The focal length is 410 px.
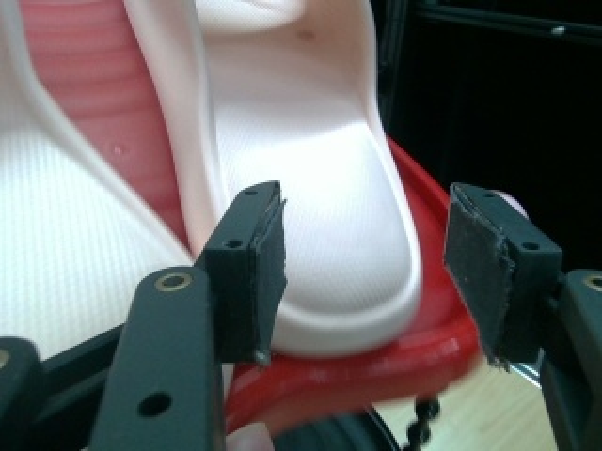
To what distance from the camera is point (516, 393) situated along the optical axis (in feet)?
1.626

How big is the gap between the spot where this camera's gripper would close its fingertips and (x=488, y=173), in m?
1.115

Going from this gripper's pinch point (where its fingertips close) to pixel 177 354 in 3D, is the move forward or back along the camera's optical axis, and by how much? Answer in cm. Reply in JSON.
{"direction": "back", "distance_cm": 4.6}

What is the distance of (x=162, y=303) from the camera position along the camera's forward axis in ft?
0.238

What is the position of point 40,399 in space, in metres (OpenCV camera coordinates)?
(-0.040, 0.027, 0.066)

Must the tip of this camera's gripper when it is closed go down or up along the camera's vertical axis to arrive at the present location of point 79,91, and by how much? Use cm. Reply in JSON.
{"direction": "up", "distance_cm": 6.0}

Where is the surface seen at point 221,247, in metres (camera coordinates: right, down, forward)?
(-0.016, 0.004, 0.084)

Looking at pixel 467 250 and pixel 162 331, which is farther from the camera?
pixel 467 250

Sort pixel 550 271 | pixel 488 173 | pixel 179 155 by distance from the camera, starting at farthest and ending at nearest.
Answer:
pixel 488 173 > pixel 179 155 > pixel 550 271

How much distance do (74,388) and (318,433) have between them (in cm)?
28.8

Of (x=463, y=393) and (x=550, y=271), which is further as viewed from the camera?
(x=463, y=393)

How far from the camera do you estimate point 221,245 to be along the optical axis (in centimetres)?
8.4

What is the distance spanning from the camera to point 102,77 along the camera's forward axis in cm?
21.3

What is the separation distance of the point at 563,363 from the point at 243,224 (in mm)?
69

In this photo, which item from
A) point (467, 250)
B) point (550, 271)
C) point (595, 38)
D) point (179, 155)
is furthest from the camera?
point (595, 38)

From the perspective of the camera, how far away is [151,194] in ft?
0.627

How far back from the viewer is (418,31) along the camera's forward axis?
1276mm

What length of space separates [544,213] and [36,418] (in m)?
1.093

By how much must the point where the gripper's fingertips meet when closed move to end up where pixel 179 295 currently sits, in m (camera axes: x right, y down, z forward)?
(-0.036, 0.017, -0.033)

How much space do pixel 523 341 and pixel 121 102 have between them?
0.205m

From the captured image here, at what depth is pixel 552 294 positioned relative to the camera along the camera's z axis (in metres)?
0.076

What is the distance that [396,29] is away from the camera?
1320 mm

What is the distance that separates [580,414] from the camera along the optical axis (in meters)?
0.062

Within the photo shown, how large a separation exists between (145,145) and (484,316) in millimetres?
171

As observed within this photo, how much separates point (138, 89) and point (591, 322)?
0.219m

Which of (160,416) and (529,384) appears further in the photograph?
(529,384)

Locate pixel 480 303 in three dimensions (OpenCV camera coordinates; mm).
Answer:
(41, 18, 90)
